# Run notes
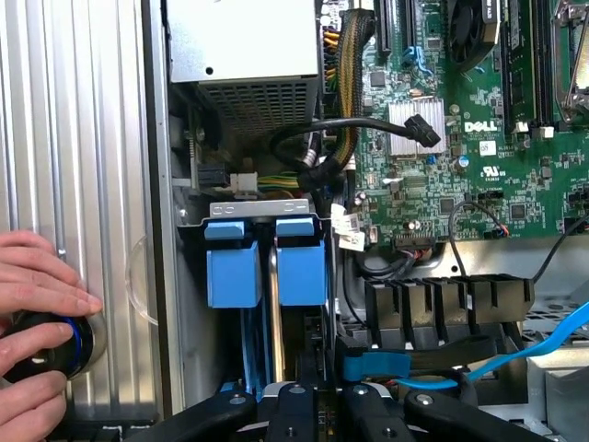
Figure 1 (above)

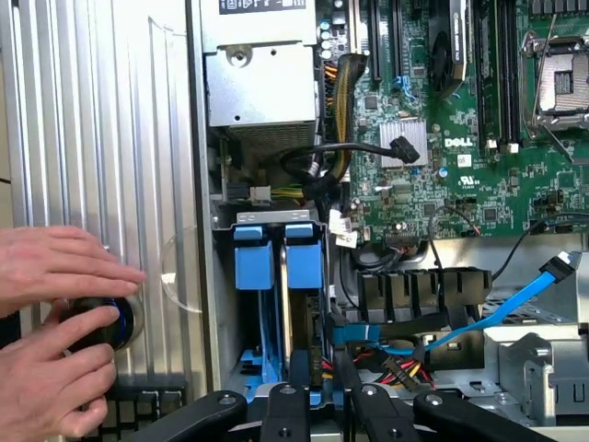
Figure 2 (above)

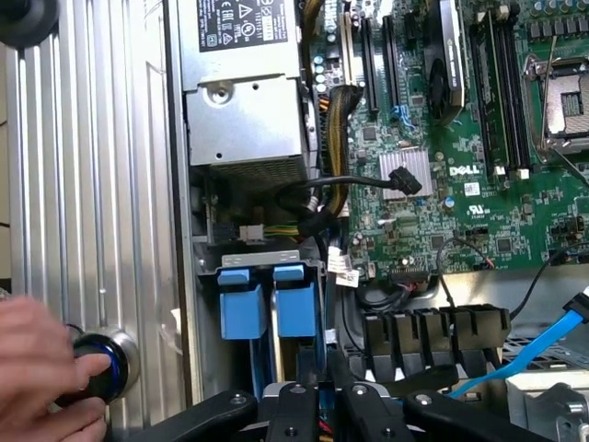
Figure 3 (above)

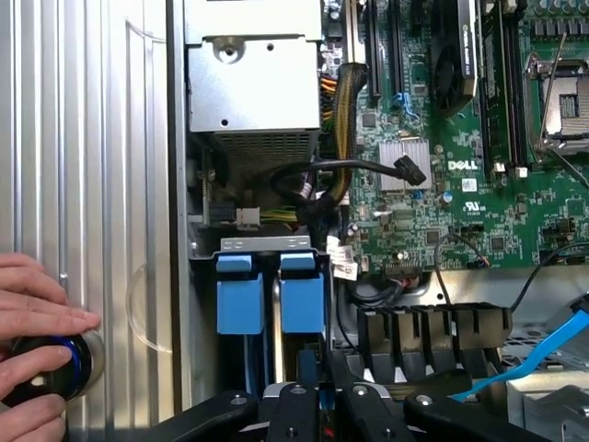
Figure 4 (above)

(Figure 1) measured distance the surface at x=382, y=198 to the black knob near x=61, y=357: 28.7 centimeters
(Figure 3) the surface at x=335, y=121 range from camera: 26.3 centimeters
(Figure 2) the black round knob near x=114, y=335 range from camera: 34.9 centimeters
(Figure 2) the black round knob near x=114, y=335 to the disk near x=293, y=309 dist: 21.8 centimeters
